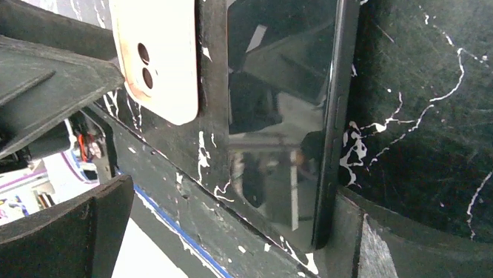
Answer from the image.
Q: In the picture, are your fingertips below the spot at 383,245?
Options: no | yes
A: no
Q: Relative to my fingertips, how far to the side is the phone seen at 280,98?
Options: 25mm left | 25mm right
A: 25mm right
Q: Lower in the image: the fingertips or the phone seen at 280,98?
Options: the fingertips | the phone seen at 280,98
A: the fingertips
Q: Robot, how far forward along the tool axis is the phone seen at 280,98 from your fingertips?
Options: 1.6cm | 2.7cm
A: 1.6cm
